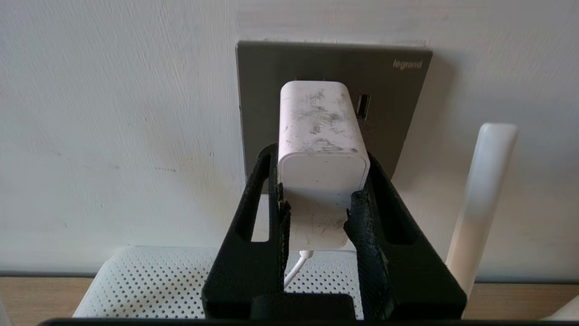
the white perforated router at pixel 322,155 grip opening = 3.0cm
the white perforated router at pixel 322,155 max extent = 7.2cm
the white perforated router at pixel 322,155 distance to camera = 9.5cm
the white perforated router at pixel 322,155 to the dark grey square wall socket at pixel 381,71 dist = 6.8cm
